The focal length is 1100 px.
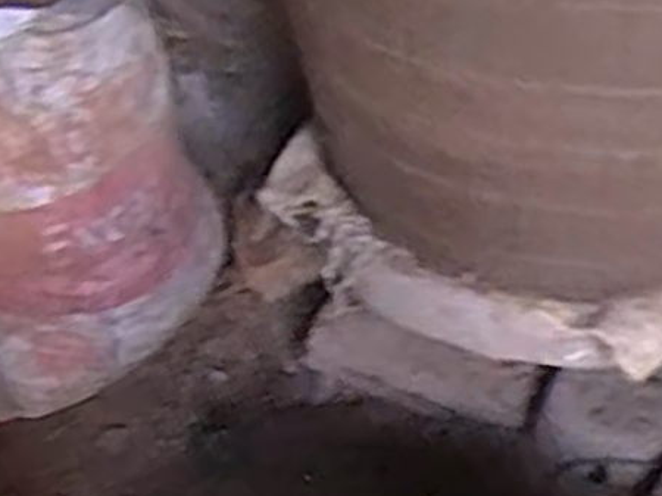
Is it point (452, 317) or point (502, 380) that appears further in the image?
point (502, 380)

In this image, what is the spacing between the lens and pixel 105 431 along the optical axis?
1.03m

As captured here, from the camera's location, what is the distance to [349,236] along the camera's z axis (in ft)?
2.69

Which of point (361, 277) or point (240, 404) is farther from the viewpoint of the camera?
point (240, 404)

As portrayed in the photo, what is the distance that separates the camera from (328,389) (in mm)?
989

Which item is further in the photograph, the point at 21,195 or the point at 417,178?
the point at 21,195

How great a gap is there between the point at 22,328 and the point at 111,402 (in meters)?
0.13

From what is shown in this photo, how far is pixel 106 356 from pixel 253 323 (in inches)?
5.90

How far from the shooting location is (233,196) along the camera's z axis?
1184 mm

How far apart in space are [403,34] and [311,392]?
42.9 centimetres

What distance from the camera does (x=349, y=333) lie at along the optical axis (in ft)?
3.15

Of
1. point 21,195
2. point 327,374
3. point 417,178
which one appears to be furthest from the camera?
point 327,374

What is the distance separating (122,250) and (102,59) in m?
0.17

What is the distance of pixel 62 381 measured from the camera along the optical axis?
1019 mm

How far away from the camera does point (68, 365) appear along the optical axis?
100.6cm

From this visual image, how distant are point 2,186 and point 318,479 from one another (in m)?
0.36

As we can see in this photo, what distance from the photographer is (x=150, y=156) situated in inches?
37.71

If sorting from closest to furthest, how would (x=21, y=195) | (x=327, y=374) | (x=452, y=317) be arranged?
1. (x=452, y=317)
2. (x=21, y=195)
3. (x=327, y=374)

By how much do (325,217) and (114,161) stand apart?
0.657 ft

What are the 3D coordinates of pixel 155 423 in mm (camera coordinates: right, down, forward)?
(-167, 166, 1030)

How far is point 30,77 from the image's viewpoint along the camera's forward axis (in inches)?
33.49

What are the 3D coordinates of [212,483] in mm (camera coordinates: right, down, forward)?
(-106, 211, 970)

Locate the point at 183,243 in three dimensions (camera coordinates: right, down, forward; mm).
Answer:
(-138, -4, 1026)
